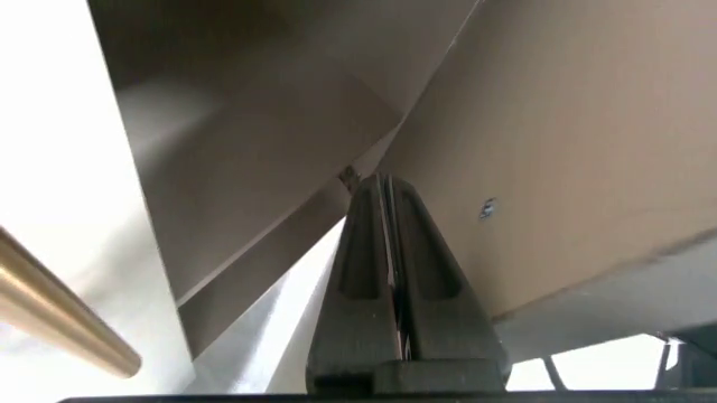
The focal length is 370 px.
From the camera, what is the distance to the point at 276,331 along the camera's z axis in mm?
743
